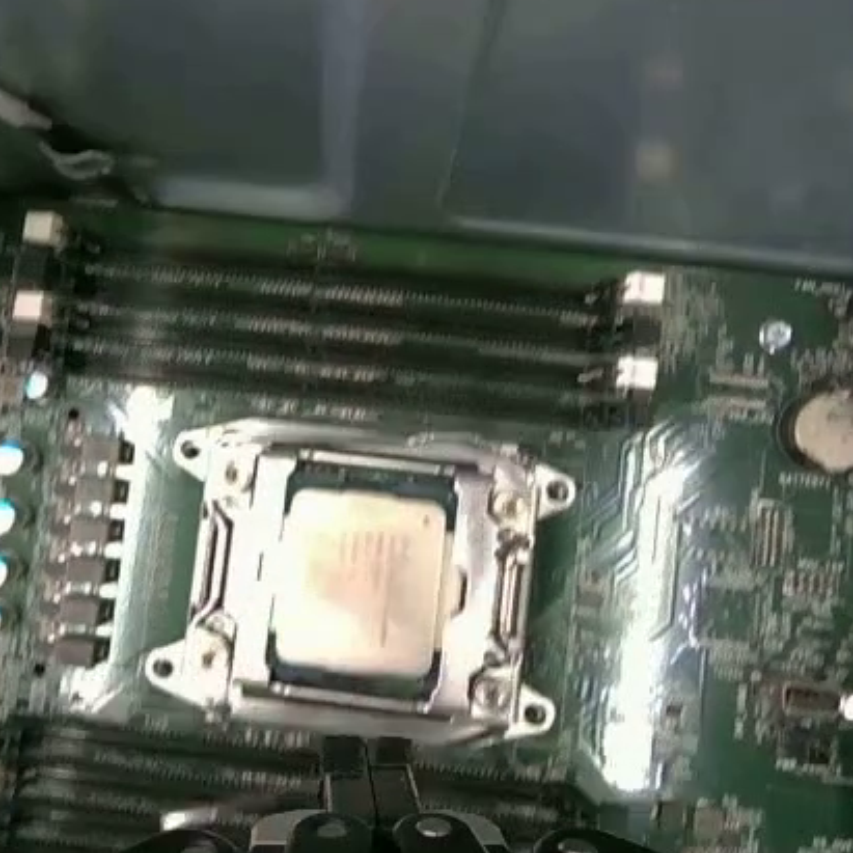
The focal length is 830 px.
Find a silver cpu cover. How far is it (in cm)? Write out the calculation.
Pixel: (362, 571)
Endpoints: (195, 568), (528, 596)
Apparent size = √((528 - 195)² + (596 - 568)²) = 334 px
Physical size ≈ 8.3 cm
Distance = focal length × physical size / apparent size = 830 × 8.3 / 334 = 20.6 cm
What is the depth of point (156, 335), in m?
0.21
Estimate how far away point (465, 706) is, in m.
0.20
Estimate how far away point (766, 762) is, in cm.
20.2
